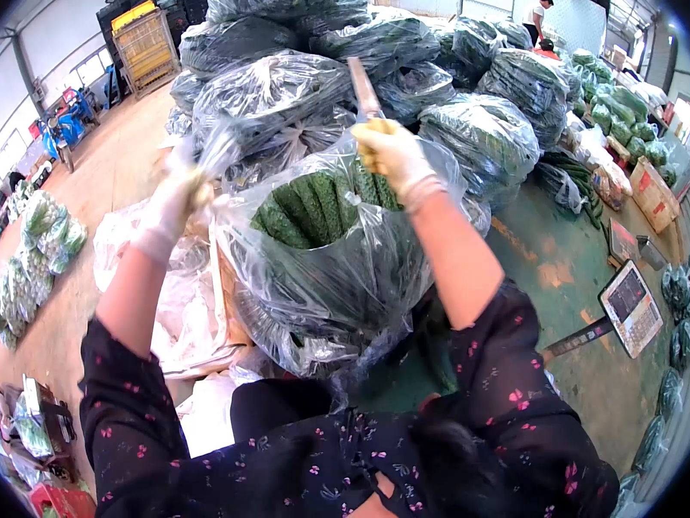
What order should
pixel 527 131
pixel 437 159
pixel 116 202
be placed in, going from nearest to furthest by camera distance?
pixel 437 159 < pixel 527 131 < pixel 116 202

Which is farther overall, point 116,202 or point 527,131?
point 116,202

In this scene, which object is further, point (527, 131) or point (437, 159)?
point (527, 131)

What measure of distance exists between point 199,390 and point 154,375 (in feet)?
1.746

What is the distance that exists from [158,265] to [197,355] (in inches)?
15.42

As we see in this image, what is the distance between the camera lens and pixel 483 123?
0.653m

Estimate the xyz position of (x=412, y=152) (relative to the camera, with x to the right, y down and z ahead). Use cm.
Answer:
(8.6, -13.4, 30.6)

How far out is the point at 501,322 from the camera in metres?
0.244

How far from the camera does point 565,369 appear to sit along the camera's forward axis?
0.773 meters

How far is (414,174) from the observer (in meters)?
0.306

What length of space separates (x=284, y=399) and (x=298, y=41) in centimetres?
114.4

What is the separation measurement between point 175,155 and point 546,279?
8.037ft

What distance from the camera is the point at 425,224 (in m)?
0.319

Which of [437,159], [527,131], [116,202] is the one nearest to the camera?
[437,159]

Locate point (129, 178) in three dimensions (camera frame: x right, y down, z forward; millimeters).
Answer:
(-1739, -644, 1530)

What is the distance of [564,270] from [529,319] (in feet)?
3.962

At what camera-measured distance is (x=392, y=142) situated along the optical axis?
309 millimetres

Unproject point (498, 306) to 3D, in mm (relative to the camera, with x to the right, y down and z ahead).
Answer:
(168, 52, 251)

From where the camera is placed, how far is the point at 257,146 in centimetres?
69.0

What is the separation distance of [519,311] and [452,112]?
2.358ft

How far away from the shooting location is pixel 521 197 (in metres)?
1.287

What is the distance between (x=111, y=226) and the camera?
68.4cm
